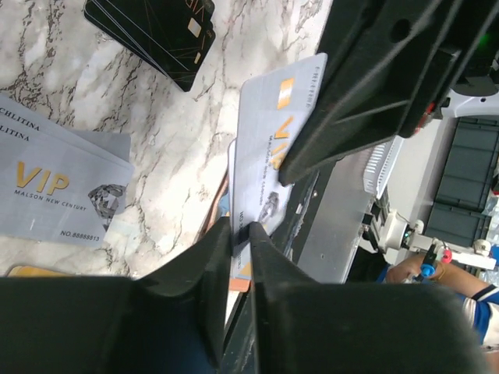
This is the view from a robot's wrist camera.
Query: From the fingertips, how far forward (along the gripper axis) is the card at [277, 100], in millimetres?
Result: 19 millimetres
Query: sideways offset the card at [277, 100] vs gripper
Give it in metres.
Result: Right by 0.016 metres
